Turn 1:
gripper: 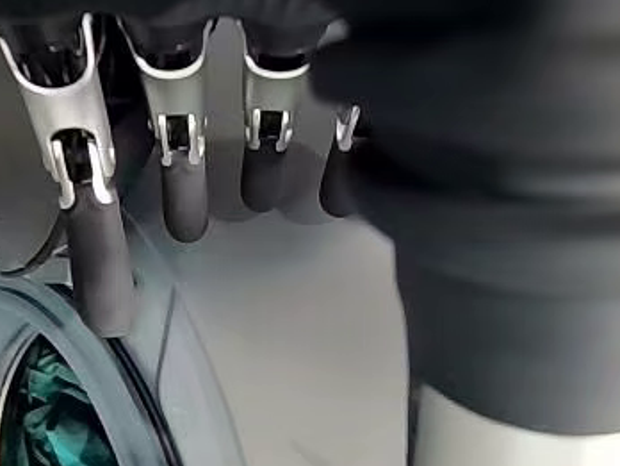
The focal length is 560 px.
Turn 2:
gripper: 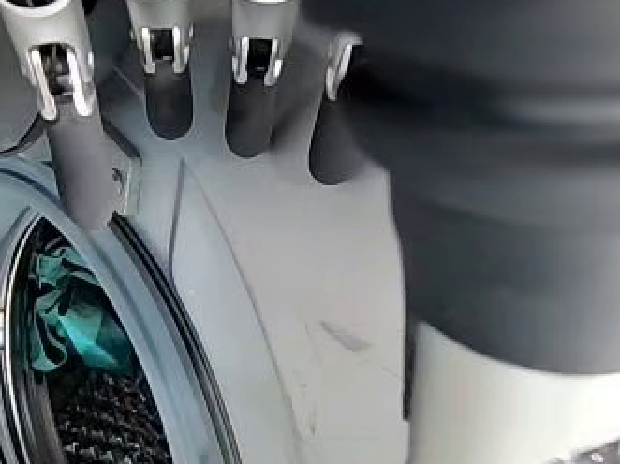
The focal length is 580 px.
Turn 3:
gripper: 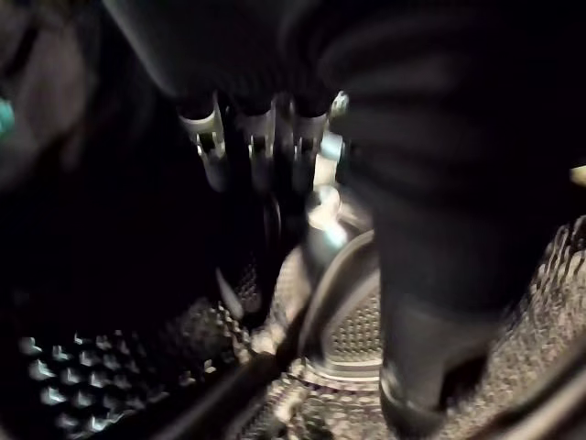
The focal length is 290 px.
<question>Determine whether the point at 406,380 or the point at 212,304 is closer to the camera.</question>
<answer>point at 406,380</answer>
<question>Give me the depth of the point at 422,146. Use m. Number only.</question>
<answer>0.048</answer>
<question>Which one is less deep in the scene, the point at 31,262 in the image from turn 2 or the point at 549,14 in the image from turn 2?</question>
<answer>point at 549,14 in the image from turn 2</answer>
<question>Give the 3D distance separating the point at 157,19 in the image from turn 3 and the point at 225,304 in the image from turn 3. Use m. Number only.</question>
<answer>0.094</answer>
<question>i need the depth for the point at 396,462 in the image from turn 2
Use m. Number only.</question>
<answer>0.176</answer>
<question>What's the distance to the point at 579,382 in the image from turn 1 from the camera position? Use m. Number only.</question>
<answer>0.067</answer>
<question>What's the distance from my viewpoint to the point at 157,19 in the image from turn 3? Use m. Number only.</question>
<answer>0.056</answer>
